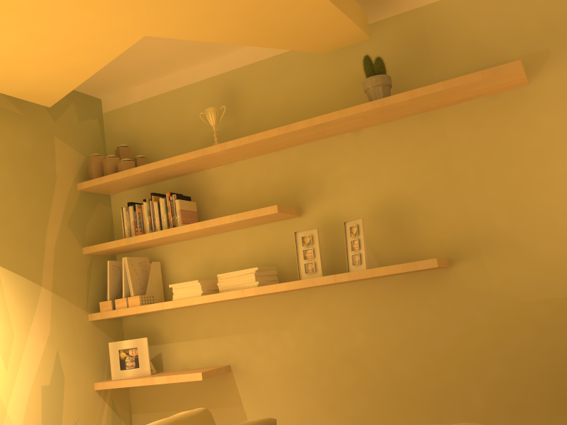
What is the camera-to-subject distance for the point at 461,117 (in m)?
3.18

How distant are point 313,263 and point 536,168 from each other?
3.86ft

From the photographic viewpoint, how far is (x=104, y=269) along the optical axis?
3949 mm

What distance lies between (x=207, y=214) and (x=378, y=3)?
1553mm

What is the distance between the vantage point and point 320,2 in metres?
2.79

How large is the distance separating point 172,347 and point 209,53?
1788 mm

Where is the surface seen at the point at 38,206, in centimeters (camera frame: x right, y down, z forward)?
(-139, -4, 355)

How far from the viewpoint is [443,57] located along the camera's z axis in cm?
324

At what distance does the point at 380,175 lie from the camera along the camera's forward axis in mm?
3344

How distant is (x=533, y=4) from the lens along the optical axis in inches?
121

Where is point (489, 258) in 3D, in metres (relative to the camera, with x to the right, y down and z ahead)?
(0.99, 0.22, 3.08)

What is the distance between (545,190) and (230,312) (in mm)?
1821

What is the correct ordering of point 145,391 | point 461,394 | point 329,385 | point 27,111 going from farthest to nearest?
point 145,391, point 27,111, point 329,385, point 461,394

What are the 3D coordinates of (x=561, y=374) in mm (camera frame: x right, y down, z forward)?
(1258, 732, 2903)

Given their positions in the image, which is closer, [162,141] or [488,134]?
[488,134]

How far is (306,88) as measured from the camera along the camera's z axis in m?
3.57

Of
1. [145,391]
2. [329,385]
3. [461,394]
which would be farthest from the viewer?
[145,391]

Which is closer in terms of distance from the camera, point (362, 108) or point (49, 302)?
point (362, 108)

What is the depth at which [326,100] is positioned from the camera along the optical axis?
11.5 ft

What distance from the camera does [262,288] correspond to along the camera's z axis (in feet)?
10.7

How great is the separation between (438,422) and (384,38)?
200cm

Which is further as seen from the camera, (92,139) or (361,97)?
(92,139)

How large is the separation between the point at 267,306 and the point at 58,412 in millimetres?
1263
